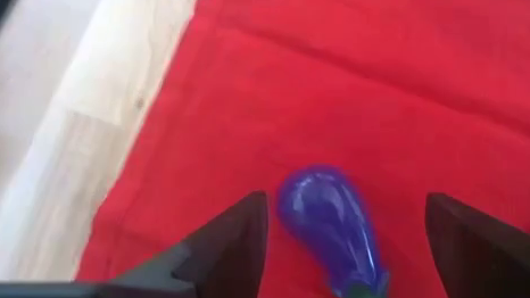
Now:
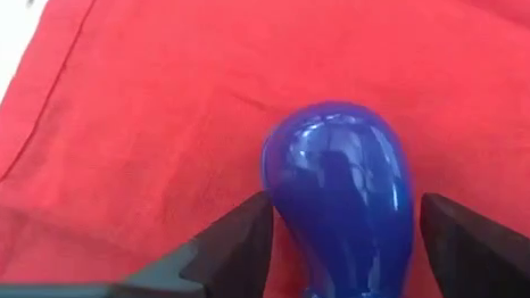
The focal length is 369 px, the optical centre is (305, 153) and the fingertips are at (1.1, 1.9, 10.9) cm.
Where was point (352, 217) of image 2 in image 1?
[336, 235]
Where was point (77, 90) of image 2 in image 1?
[169, 156]
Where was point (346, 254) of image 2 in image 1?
[335, 254]
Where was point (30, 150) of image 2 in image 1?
[142, 195]
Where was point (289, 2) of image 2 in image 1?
[299, 99]
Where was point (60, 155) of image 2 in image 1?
[160, 197]
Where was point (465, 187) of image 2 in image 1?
[415, 214]
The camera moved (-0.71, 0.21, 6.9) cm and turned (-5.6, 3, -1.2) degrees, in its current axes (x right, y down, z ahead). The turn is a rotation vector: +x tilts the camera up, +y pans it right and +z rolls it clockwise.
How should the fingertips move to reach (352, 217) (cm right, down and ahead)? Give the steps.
In image 1: (336, 235)
Lens distortion: small
Without the rotation = (336, 235) rotated by (5.6, -3, 1.2) degrees = (315, 198)
Shift in x = 315 − 352 = -37 px
Pixels from centre = 315 − 305 = 10 px
Depth = (focal length × move right − pixels from centre × move ahead) ÷ shift = (369 × (-0.71) − 10 × 6.9) ÷ (-37) = (-261.99 − 69) ÷ (-37) = -330.99 ÷ (-37) = 8.9 cm
Right of the camera = (x − centre x) × depth ÷ focal length = (352 − 305) × 8.9 ÷ 369 = 1.1 cm
Down from the camera = (y − centre y) × depth ÷ focal length = (217 − 153) × 8.9 ÷ 369 = 1.5 cm
From the fingertips = (right, down, depth) − fingertips = (1.1, 1.5, 8.9) − (1.1, 1.9, 10.9) = (0.0, -0.4, -2.0) cm
Would closing now pinch that exact spot? yes
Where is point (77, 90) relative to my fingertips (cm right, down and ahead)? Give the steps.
In image 1: (169, 156)
Lens distortion: small
Without the rotation = (169, 156) rotated by (5.6, -3, 1.2) degrees = (146, 116)
Shift in x = 146 − 77 = 69 px
Pixels from centre = 146 − 305 = -159 px
Depth = (focal length × move right − pixels from centre × move ahead) ÷ shift = (369 × (-0.71) − (-159) × 6.9) ÷ 69 = (-261.99 − (-1097.1)) ÷ 69 = 835.11 ÷ 69 = 12.1 cm
Right of the camera = (x − centre x) × depth ÷ focal length = (77 − 305) × 12.1 ÷ 369 = -7.5 cm
Down from the camera = (y − centre y) × depth ÷ focal length = (90 − 153) × 12.1 ÷ 369 = -2.1 cm
From the fingertips = (right, down, depth) − fingertips = (-7.5, -2.1, 12.1) − (1.1, 1.9, 10.9) = (-8.6, -4.0, 1.2) cm
Would closing now pinch that exact spot? no
